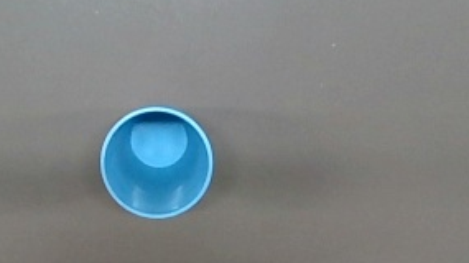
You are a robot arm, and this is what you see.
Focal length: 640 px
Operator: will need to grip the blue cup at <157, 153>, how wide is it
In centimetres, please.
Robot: 8.6 cm
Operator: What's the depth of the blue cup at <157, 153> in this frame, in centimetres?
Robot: 54.4 cm
